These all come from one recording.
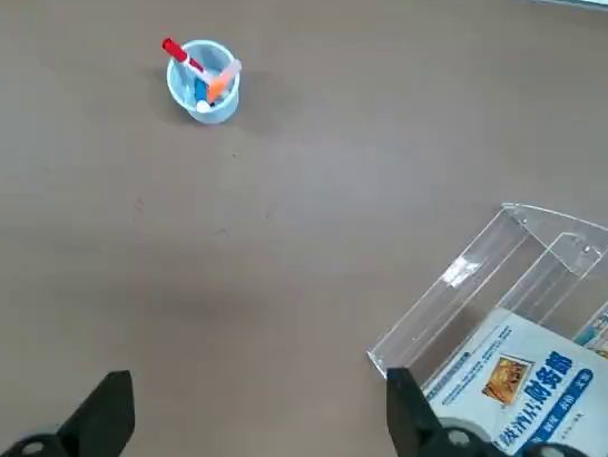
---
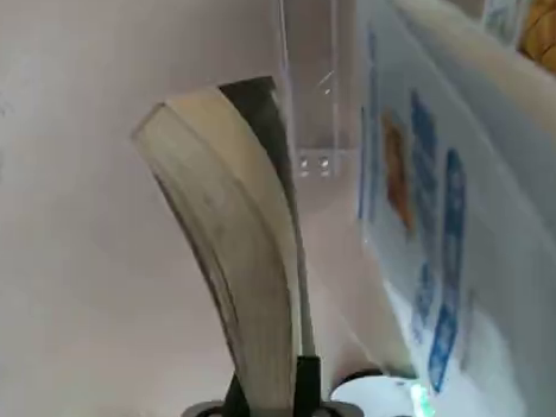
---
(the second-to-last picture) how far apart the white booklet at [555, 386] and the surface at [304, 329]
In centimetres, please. 32.7 centimeters
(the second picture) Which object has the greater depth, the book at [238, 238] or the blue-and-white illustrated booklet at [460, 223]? the blue-and-white illustrated booklet
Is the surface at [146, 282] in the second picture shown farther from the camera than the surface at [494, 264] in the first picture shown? no
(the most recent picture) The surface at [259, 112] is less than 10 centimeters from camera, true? no
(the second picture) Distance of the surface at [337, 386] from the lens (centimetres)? 69.9 centimeters
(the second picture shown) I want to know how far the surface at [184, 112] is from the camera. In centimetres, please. 12.3 centimeters
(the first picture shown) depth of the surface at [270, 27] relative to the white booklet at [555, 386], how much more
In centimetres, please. 15.4 centimeters
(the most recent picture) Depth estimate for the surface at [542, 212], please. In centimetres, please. 11.4 centimeters
